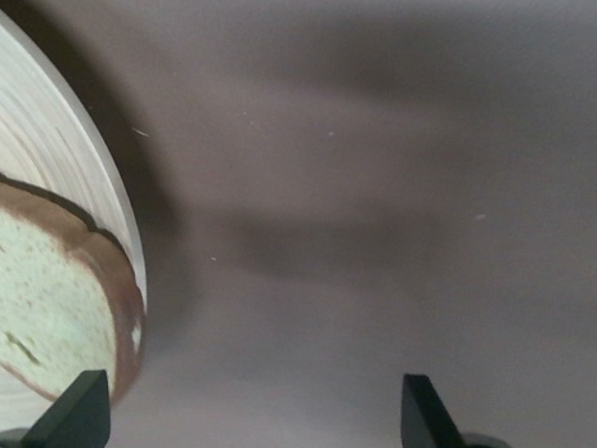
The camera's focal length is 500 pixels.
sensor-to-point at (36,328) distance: 26.1 centimetres
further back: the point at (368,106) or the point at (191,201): the point at (191,201)
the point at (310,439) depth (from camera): 31.9 centimetres
